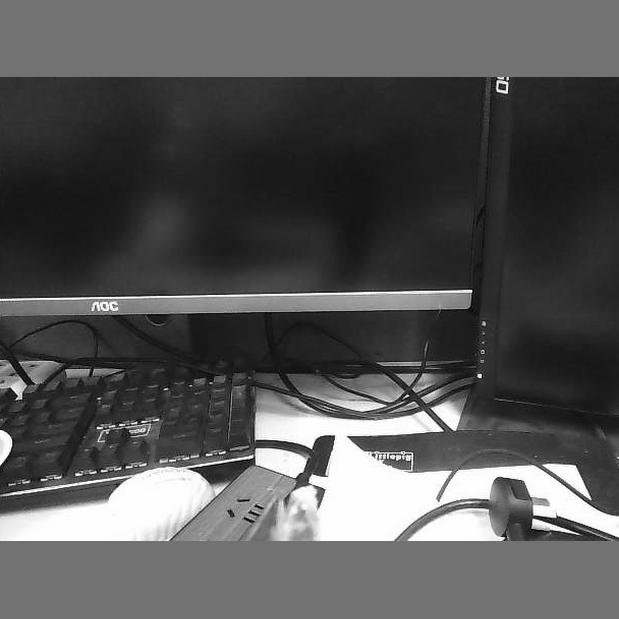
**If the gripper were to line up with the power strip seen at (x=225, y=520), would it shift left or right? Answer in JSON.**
{"value": "left"}

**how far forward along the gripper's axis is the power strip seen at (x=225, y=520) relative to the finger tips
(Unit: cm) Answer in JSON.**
{"value_cm": 12.7}

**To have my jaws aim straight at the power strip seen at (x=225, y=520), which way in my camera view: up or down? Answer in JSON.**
{"value": "down"}

